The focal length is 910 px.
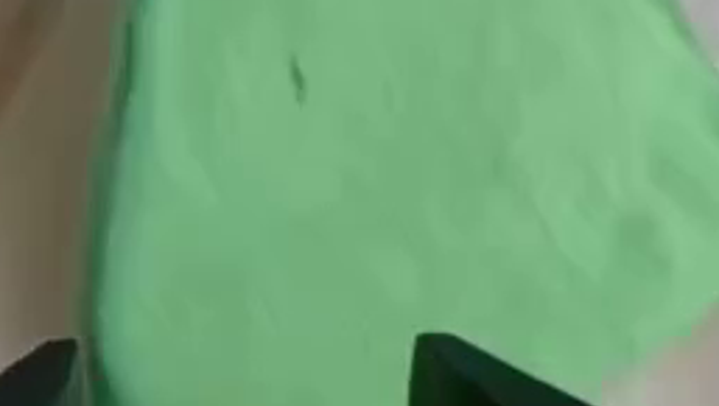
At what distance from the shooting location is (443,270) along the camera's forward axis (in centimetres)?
22.1

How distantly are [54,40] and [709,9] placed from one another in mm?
321

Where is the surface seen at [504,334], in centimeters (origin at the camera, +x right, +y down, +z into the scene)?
(3.3, 3.1, 22.8)

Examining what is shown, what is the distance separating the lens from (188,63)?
188mm

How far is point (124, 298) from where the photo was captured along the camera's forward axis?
0.155 m

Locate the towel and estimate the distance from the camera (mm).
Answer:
[407,130], 229 mm

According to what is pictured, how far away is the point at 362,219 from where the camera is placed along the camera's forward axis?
0.207 meters

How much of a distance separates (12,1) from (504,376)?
0.120 metres

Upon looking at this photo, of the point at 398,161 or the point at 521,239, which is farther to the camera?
the point at 521,239

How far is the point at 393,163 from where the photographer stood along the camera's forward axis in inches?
8.71

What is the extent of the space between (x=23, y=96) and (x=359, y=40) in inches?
3.72

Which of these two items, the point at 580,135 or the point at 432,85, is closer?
the point at 432,85

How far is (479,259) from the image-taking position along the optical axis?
23.1 centimetres

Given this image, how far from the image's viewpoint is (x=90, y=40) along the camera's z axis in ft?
0.581

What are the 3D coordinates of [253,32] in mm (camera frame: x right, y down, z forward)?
(-24, -38, 205)

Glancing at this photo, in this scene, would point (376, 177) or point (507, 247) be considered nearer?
point (376, 177)

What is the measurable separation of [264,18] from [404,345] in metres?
0.080

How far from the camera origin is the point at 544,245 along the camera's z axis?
25.1 cm
